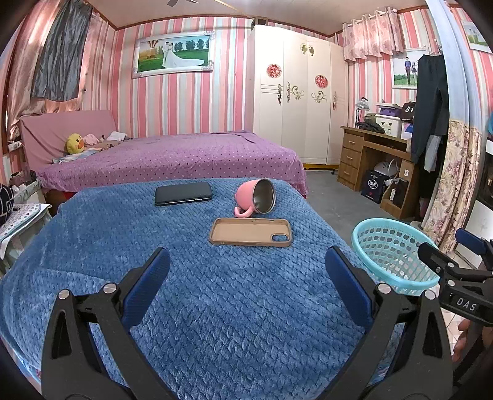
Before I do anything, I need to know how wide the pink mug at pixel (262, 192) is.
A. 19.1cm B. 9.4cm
B.

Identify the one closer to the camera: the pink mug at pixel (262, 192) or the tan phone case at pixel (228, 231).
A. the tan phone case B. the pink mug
A.

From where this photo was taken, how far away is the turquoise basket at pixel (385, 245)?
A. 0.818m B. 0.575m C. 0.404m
C.

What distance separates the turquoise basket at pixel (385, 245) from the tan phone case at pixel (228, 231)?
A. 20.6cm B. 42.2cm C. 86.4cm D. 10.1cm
B.

